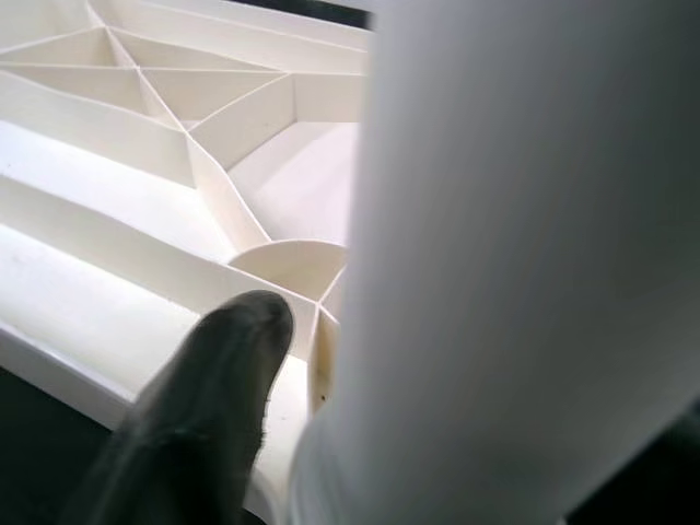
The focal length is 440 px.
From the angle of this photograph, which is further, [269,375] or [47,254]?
[47,254]

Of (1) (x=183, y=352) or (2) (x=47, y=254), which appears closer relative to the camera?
(1) (x=183, y=352)

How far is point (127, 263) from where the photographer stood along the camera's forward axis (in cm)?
15.3

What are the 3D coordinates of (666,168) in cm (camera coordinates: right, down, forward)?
(4.0, -1.1, 5.5)

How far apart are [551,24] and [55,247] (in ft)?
0.581

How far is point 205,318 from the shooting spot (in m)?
0.078

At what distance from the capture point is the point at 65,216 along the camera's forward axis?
0.158 metres

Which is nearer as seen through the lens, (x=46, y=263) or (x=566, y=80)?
(x=566, y=80)

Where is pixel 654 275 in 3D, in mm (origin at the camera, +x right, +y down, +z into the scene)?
(42, 2, 60)

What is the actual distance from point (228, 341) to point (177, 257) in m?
0.084

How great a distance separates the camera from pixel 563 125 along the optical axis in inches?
2.44

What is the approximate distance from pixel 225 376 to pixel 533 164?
55mm

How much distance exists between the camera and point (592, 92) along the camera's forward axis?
60 mm

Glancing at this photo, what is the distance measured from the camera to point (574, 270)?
0.205ft

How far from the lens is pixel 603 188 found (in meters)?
0.059

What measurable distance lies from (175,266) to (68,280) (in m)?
0.049

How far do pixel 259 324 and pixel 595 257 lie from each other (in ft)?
0.175

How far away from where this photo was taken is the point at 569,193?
6.1cm

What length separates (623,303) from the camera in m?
0.062

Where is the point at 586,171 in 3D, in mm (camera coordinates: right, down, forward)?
(32, -12, 60)
